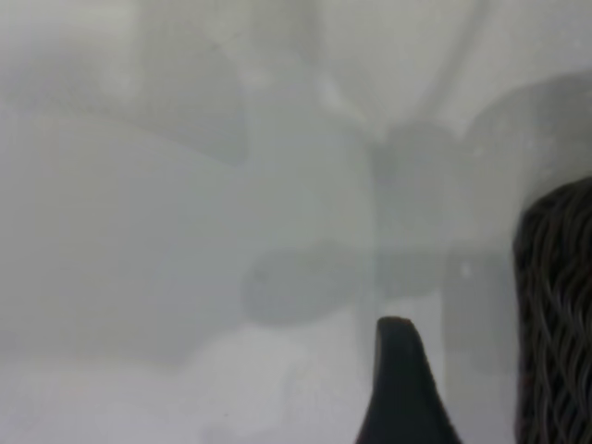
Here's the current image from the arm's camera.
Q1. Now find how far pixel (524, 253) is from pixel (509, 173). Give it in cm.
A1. 3.3

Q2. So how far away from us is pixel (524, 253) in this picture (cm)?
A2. 21.1

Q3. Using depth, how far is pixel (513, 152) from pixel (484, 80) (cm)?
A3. 2.8

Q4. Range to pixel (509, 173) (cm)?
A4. 19.8

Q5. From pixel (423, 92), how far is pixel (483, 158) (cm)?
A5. 3.3

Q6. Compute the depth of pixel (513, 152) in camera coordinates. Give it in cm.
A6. 19.6

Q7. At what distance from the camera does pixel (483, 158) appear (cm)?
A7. 19.4

